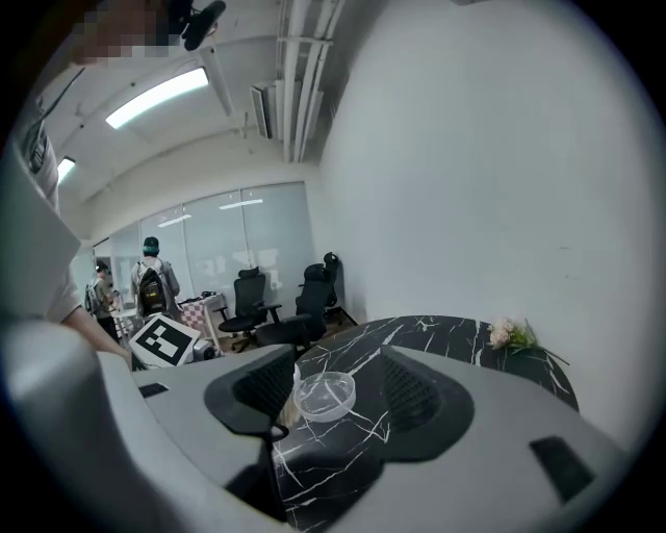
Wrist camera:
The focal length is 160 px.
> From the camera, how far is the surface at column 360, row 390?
The range from the camera to the surface at column 360, row 390 is 345 millimeters.
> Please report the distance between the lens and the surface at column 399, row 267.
Relative to the camera, the surface at column 399, row 267 sits at a depth of 1009 millimeters.
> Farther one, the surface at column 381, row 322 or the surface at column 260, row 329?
Comparing the surface at column 260, row 329 and the surface at column 381, row 322, the more distant object is the surface at column 260, row 329.
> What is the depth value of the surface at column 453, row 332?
The distance from the camera to the surface at column 453, row 332 is 486 millimeters.
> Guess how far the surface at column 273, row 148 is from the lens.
In camera coordinates, the surface at column 273, row 148 has a depth of 2377 millimeters.
